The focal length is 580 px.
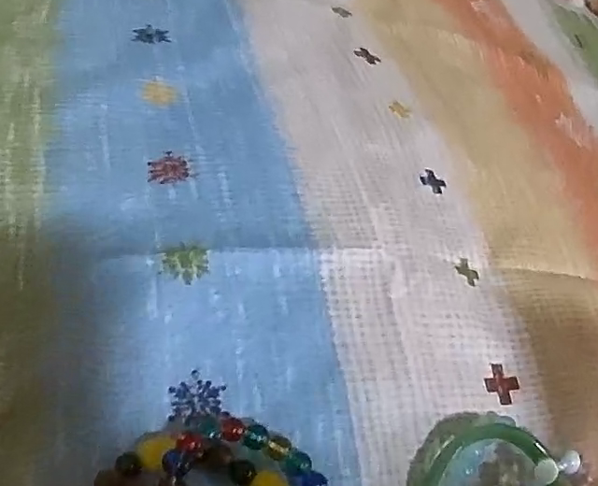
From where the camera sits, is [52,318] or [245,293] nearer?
[52,318]

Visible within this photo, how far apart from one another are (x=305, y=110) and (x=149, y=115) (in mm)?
86

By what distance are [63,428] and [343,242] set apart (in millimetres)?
148

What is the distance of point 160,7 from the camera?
1.150 ft

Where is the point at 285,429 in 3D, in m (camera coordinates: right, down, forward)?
(-0.004, 0.067, 0.203)

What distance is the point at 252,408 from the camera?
204mm

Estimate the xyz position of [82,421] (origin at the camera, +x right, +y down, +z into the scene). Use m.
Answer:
(-0.074, 0.061, 0.180)

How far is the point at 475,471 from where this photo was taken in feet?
0.709

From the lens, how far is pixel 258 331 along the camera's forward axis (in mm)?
224

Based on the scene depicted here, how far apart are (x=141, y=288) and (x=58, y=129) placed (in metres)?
0.101

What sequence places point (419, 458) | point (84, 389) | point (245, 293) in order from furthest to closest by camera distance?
point (245, 293)
point (419, 458)
point (84, 389)

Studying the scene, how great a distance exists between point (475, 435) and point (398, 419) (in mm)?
37

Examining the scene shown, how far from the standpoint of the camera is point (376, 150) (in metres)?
0.315

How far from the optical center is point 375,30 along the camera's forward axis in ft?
1.333

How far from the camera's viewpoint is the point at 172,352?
0.207m

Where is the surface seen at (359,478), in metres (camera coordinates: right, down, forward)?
(0.025, 0.084, 0.199)

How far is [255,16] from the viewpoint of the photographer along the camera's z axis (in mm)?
371

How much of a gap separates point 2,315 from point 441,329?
0.186 m

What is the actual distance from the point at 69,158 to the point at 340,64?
0.189 m

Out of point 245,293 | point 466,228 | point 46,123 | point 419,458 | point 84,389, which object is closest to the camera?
point 84,389

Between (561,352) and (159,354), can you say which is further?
(561,352)

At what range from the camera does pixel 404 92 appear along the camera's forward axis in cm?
36.3

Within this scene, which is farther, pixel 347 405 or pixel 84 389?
pixel 347 405
